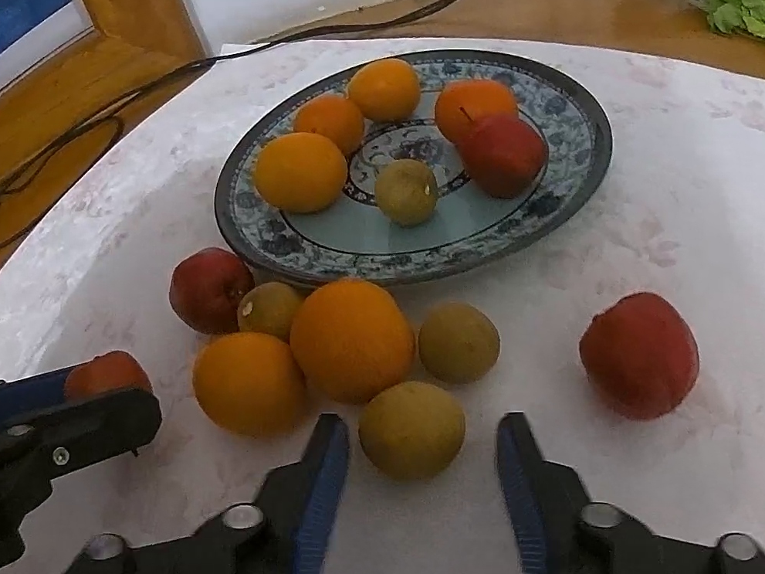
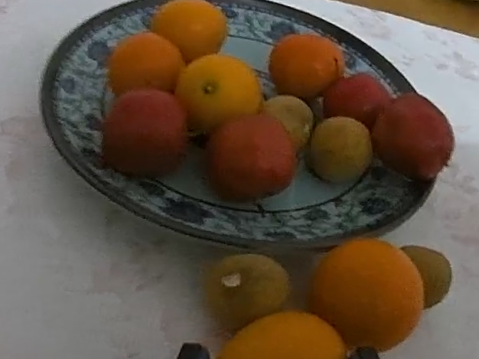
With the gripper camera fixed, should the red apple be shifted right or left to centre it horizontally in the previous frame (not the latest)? right
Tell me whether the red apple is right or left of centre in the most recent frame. right
